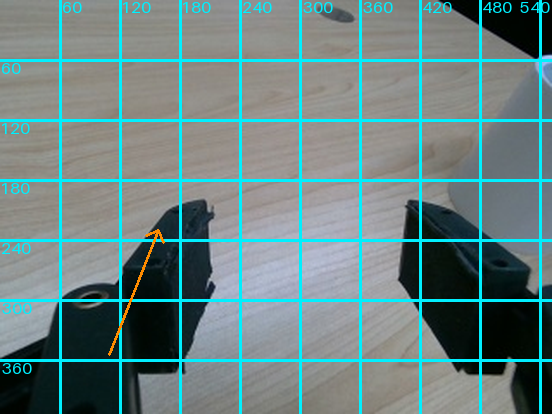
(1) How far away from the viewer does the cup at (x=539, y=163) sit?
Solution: 210 mm
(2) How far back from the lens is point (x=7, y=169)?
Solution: 204 mm
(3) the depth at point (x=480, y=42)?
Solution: 518 mm
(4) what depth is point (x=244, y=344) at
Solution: 169 mm
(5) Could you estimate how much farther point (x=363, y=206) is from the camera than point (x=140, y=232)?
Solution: 50 mm
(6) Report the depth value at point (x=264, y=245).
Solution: 208 mm
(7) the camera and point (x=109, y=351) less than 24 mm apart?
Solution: No
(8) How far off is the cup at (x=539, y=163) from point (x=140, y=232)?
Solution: 222 mm
